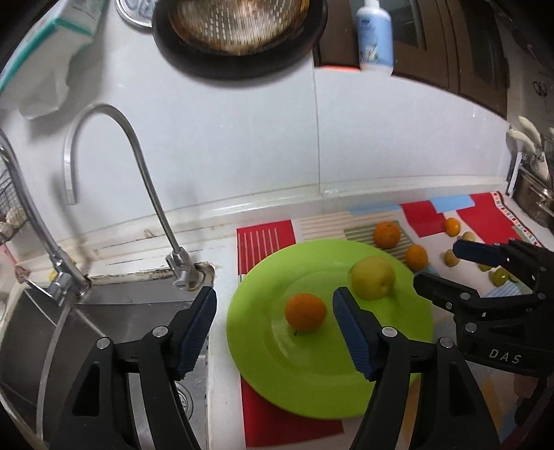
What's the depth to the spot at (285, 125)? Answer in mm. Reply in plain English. From the lens, the spot at (285, 125) is about 272mm away.
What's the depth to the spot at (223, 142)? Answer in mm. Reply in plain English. From the lens, the spot at (223, 142) is about 276mm away.
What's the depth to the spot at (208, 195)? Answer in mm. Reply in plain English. From the lens, the spot at (208, 195) is about 323mm away.
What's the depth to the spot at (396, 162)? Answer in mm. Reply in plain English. From the lens, the spot at (396, 162) is about 323mm away.
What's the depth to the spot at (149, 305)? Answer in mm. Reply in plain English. From the lens, the spot at (149, 305) is about 270mm away.
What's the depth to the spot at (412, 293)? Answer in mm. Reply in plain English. From the lens, the spot at (412, 293) is about 200mm away.
